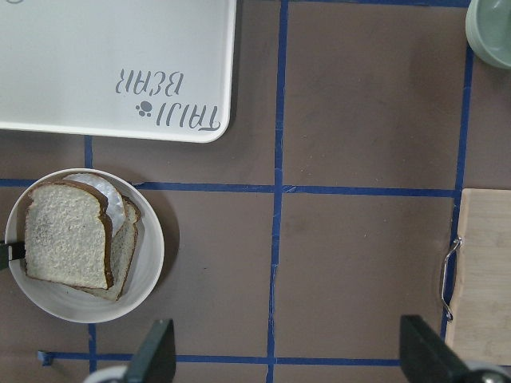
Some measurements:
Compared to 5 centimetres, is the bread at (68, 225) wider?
Yes.
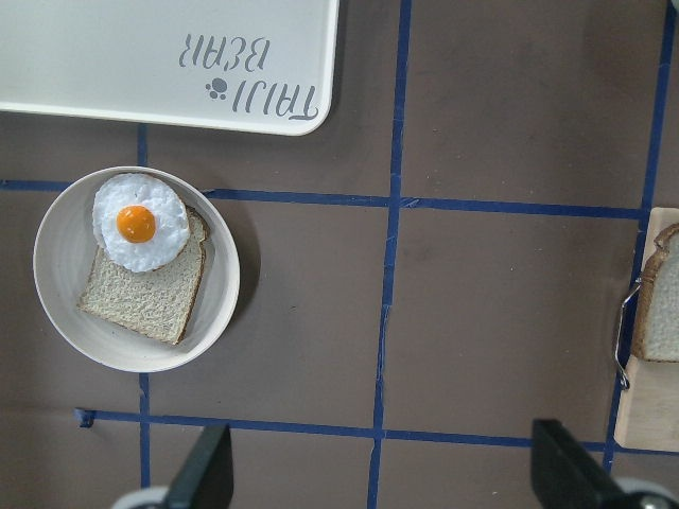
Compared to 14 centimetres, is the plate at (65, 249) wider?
Yes.
